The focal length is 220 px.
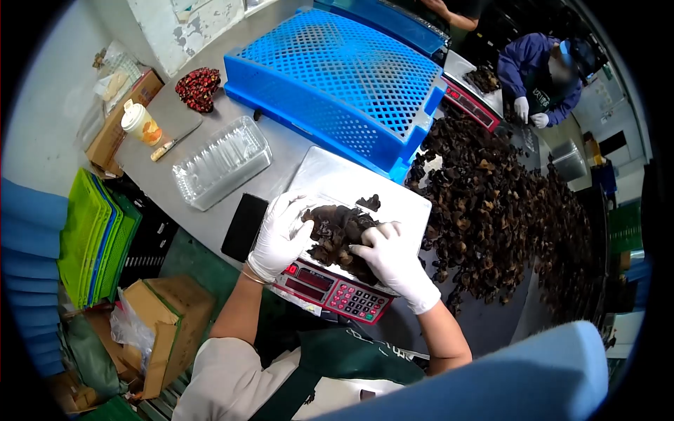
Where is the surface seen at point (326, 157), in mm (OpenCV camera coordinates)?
(-6, -114, 430)

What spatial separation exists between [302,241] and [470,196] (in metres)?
0.463

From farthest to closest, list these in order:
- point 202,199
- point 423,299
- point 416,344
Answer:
point 416,344 > point 202,199 > point 423,299

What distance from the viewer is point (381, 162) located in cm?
50.1

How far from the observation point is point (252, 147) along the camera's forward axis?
18.40 inches

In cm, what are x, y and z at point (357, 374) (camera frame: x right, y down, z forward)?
(3.6, 20.3, 21.6)

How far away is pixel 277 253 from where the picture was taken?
0.959 feet

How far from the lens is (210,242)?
471 mm

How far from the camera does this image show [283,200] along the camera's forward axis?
12.51 inches

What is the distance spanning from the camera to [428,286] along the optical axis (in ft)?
1.003

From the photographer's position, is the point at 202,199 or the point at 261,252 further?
the point at 202,199

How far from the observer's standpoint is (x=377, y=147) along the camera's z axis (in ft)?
1.495

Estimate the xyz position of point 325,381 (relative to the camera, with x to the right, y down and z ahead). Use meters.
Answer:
(-0.004, 0.202, 0.201)

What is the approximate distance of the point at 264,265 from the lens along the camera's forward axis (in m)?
0.289

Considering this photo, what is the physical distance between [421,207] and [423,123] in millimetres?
188

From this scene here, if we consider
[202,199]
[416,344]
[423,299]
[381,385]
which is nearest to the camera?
[381,385]

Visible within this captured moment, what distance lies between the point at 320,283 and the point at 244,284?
0.177m

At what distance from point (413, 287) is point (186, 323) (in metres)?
1.013

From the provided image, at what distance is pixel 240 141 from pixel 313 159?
0.194 metres

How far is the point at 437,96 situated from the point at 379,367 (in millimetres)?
613

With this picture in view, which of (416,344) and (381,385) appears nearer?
(381,385)

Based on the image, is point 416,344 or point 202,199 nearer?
point 202,199

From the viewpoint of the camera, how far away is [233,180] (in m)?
0.460
